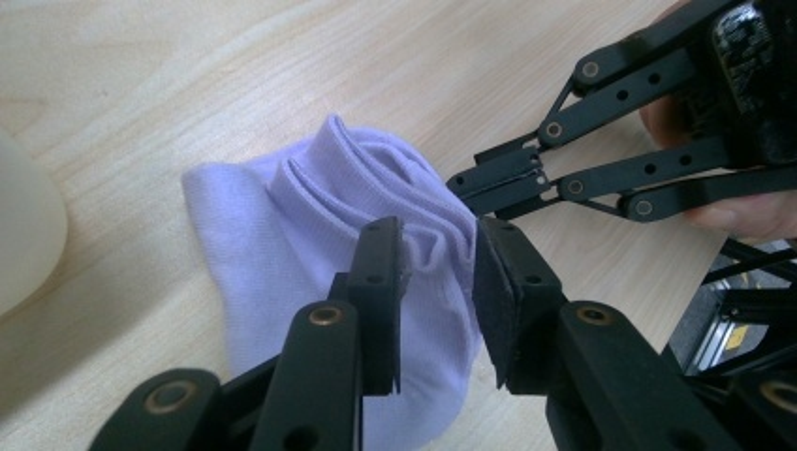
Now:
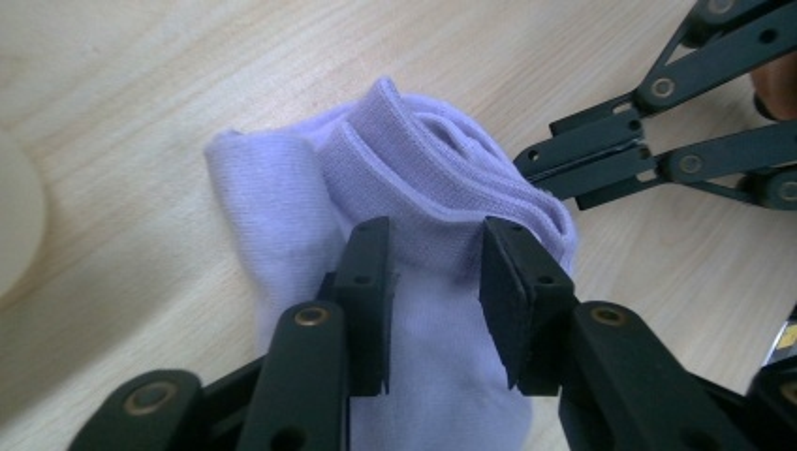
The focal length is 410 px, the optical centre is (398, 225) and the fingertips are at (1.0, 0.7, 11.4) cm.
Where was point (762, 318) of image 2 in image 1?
[663, 311]
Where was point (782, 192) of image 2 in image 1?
[637, 208]
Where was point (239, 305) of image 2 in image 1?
[222, 301]
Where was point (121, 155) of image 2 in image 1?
[126, 178]
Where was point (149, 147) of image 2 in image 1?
[149, 172]
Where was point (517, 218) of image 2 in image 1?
[439, 231]
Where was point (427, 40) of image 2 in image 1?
[381, 82]
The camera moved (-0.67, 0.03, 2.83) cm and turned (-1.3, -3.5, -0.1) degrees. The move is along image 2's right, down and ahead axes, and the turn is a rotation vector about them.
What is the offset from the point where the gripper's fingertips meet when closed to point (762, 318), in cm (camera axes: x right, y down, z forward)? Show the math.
Same point in image 1: (663, 311)
Lens distortion: small
With the camera's turn undone = (663, 311) rotated by (1.3, 3.5, 0.1) degrees = (699, 305)
Shift in x = 699 - 762 = -63 px
Pixels from centre = 699 - 398 = 301 px
Depth = (focal length * move right - pixels from centre * move ahead) / shift = (410 * (-0.67) - 301 * 2.83) / (-63) = (-274.7 - 851.83) / (-63) = -1126.53 / (-63) = 17.9 cm
Right of the camera ≈ 16.1 cm
Down from the camera ≈ 4.1 cm
From the fingertips = (right, down, depth) - fingertips = (16.1, 4.1, 17.9) - (1.0, 0.7, 11.4) = (15.1, 3.4, 6.5) cm
Is that point where the fingertips would close? no
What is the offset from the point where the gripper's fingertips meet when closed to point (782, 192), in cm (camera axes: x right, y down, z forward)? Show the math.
Same point in image 1: (637, 208)
Lens distortion: small
With the camera's turn undone = (637, 208) rotated by (1.3, 3.5, 0.1) degrees = (672, 198)
Shift in x = 672 - 782 = -110 px
Pixels from centre = 672 - 398 = 274 px
Depth = (focal length * move right - pixels from centre * move ahead) / shift = (410 * (-0.67) - 274 * 2.83) / (-110) = (-274.7 - 775.42) / (-110) = -1050.12 / (-110) = 9.5 cm
Right of the camera ≈ 9.1 cm
Down from the camera ≈ -0.8 cm
From the fingertips = (right, down, depth) - fingertips = (9.1, -0.8, 9.5) - (1.0, 0.7, 11.4) = (8.1, -1.5, -1.9) cm
Is that point where the fingertips would close? no
